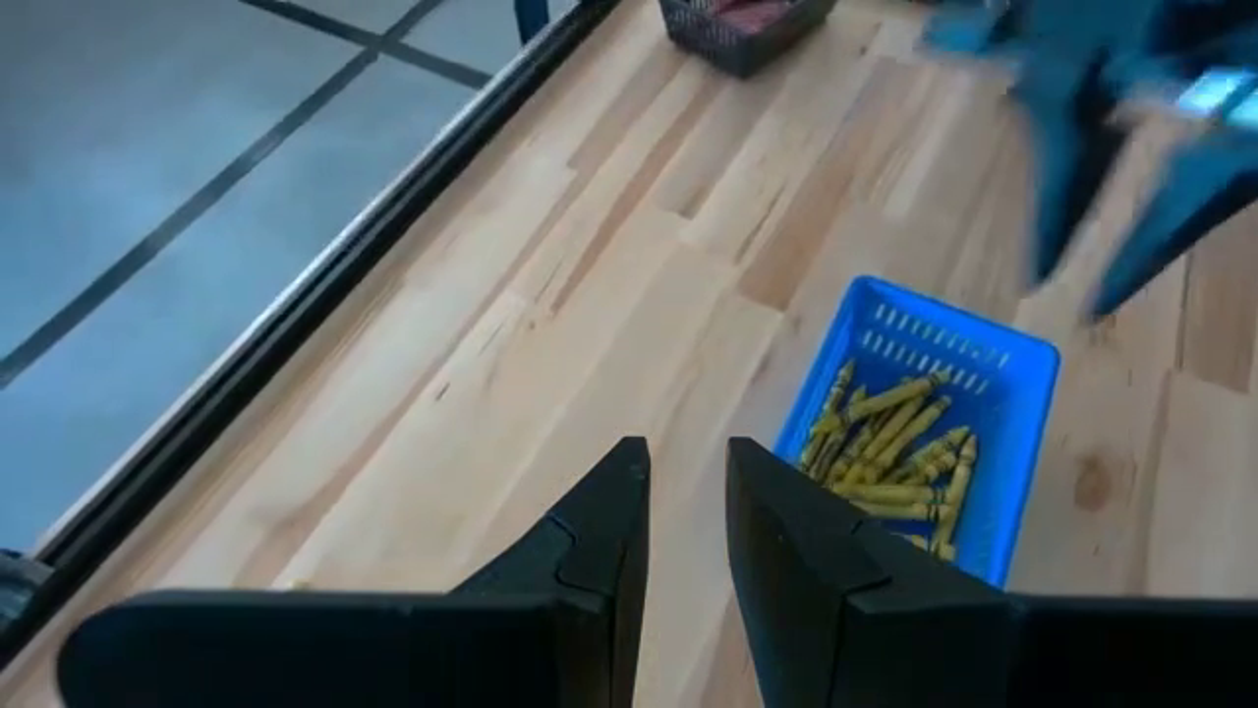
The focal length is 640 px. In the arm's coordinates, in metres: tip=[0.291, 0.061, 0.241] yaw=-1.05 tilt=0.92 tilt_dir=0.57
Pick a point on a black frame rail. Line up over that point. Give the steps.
Black frame rail: at (111, 514)
Spot straight below the gripper: (683, 668)
Error right in the picture: about -0.326 m
Error up in the picture: about 0.077 m
Picture right, in the arm's axes = (cos(yaw), sin(yaw)) = (cos(-1.05), sin(-1.05)) = (0.498, -0.867)
Picture up, in the arm's axes = (-sin(yaw), cos(yaw)) = (0.867, 0.498)
Move = error right * picture right + error up * picture up = -0.326 * (0.498, -0.867) + 0.077 * (0.867, 0.498) = (-0.096, 0.321) m
Goal = tip + move = (0.291, 0.061) + (-0.096, 0.321) = (0.195, 0.382) m
Length of the move = sqrt((-0.096)^2 + 0.321^2) = 0.335 m
Lined up to begin with (within 0.02 m)? 0.335 >= 0.02, so no
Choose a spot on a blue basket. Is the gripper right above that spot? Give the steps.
Blue basket: at (907, 335)
Spot straight below the gripper: (683, 668)
Error right in the picture: about 0.138 m
Error up in the picture: about 0.174 m
Picture right, in the arm's axes = (cos(yaw), sin(yaw)) = (cos(-1.05), sin(-1.05)) = (0.498, -0.867)
Picture up, in the arm's axes = (-sin(yaw), cos(yaw)) = (0.867, 0.498)
Move = error right * picture right + error up * picture up = 0.138 * (0.498, -0.867) + 0.174 * (0.867, 0.498) = (0.220, -0.033) m
Goal = tip + move = (0.291, 0.061) + (0.220, -0.033) = (0.511, 0.028) m
Length of the move = sqrt(0.220^2 + (-0.033)^2) = 0.222 m
Lined up (within 0.02 m)? 0.222 >= 0.02, so no
